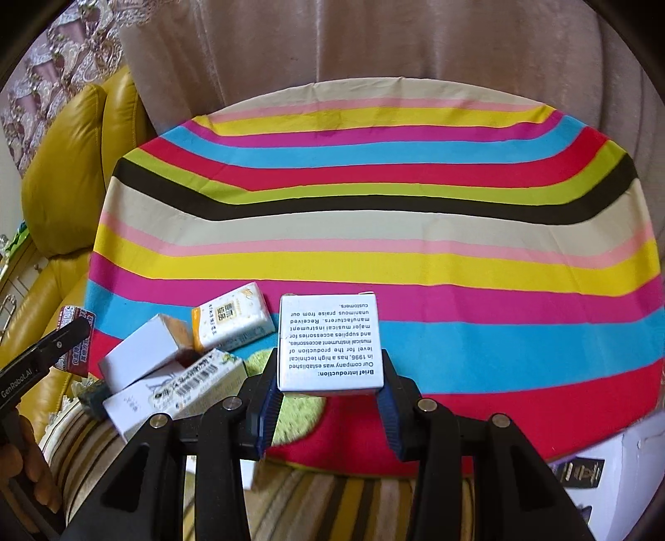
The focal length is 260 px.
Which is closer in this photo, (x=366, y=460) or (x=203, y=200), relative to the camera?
(x=366, y=460)

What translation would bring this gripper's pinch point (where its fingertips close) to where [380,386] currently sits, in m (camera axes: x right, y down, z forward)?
(0.018, 0.000, -0.040)

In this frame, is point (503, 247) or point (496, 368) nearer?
point (496, 368)

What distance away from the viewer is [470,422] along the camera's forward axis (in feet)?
0.219

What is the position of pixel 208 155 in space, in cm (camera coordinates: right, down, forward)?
(-25.0, -27.1, 43.5)

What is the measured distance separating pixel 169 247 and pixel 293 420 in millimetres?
334

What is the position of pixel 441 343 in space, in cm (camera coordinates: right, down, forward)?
(9.4, 4.7, 19.7)

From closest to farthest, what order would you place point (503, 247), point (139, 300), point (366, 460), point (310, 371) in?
1. point (310, 371)
2. point (366, 460)
3. point (503, 247)
4. point (139, 300)

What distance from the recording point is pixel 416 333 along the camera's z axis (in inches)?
8.17

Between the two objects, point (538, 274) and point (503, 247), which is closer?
point (538, 274)

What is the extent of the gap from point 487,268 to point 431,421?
0.759 ft

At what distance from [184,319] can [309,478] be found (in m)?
0.215

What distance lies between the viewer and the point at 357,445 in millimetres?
157

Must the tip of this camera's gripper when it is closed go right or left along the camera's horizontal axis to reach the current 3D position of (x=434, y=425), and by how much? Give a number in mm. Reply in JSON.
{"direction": "right", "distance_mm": 30}

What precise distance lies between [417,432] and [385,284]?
18.9 cm

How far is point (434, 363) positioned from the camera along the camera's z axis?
0.615 feet

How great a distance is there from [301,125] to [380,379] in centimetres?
54.2

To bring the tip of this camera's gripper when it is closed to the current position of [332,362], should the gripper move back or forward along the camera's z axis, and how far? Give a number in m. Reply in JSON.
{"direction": "back", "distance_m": 0.035}

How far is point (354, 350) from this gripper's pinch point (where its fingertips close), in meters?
0.037

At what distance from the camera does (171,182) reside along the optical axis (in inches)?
14.05

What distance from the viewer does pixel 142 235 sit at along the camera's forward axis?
0.328 meters

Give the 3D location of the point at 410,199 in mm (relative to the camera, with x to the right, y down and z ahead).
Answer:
(115, -125, 338)

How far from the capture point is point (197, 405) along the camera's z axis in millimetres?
133

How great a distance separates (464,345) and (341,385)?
0.150 m

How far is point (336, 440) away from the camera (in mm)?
162

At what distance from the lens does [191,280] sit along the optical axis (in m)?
0.300

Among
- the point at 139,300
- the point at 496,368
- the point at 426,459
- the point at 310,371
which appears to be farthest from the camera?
the point at 139,300
